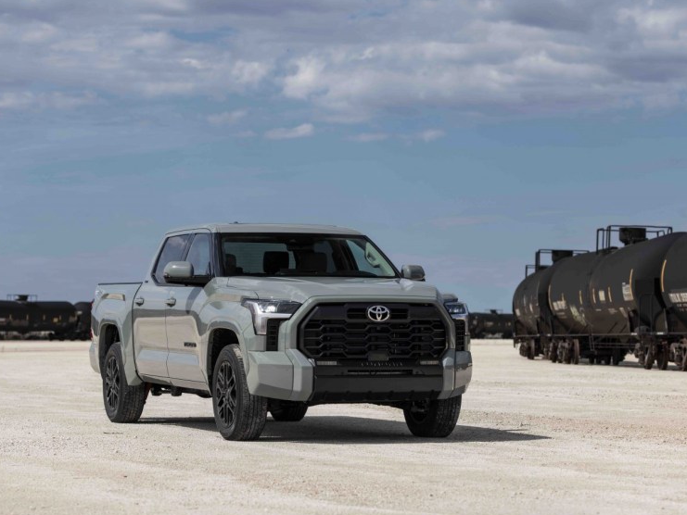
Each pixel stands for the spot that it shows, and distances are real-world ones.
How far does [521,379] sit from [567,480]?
2133 cm

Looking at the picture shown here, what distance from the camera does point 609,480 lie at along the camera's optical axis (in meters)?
10.5

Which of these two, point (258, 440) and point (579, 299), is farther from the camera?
point (579, 299)

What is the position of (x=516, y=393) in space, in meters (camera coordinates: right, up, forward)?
(3.22, -2.53, 24.57)

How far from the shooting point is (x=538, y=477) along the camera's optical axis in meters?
10.6

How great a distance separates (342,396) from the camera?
12893mm

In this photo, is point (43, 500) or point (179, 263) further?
point (179, 263)

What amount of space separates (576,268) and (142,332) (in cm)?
3174

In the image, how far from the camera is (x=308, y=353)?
12.8 m

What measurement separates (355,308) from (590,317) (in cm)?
3127

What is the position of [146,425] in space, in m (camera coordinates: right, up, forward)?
(-2.39, -2.04, 15.93)

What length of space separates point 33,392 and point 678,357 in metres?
20.5

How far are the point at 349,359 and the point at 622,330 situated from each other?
28856 mm

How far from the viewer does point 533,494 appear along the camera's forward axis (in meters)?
9.54

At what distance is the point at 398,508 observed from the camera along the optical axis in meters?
8.75

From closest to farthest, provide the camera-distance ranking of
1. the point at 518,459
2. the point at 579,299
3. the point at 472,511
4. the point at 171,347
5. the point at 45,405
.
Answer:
the point at 472,511 < the point at 518,459 < the point at 171,347 < the point at 45,405 < the point at 579,299

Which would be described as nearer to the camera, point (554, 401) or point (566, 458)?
point (566, 458)

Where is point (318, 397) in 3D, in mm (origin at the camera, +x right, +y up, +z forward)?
(-245, -1372, 12865)

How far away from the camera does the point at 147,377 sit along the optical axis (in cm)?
1541

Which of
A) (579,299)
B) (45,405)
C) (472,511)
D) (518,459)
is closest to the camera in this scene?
(472,511)

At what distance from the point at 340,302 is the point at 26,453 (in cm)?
333

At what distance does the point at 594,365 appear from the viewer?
151 ft

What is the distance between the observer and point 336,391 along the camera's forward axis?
1276 centimetres
